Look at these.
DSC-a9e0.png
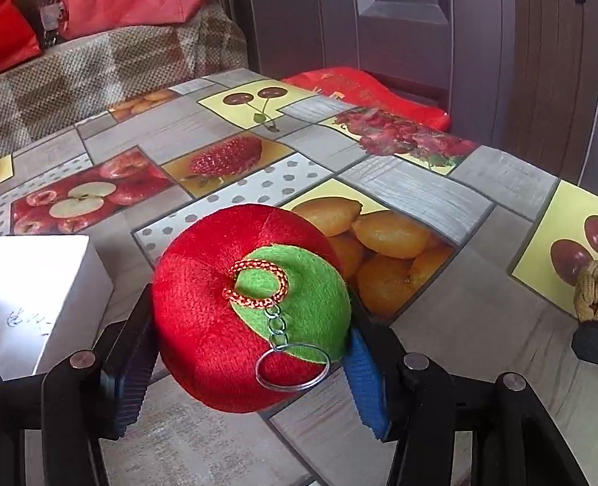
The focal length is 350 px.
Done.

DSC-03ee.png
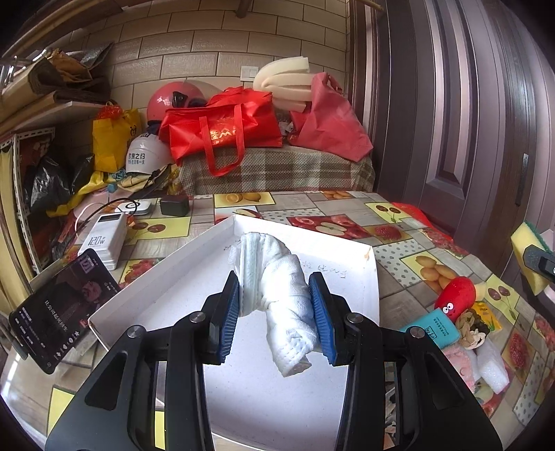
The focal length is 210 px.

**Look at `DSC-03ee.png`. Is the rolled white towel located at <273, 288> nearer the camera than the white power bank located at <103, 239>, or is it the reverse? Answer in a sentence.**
Checking the rolled white towel located at <273, 288> against the white power bank located at <103, 239>, the one with less depth is the rolled white towel.

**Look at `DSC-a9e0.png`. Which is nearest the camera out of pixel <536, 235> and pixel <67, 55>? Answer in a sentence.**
Between pixel <536, 235> and pixel <67, 55>, the one that comes first in depth is pixel <536, 235>.

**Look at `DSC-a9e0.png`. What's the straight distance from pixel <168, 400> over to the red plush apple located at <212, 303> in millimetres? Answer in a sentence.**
Taking depth into account, pixel <168, 400> and the red plush apple located at <212, 303> are 94 mm apart.

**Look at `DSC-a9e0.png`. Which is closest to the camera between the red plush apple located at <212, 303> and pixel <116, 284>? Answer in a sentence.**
Measured from the camera, the closer of the red plush apple located at <212, 303> and pixel <116, 284> is the red plush apple located at <212, 303>.

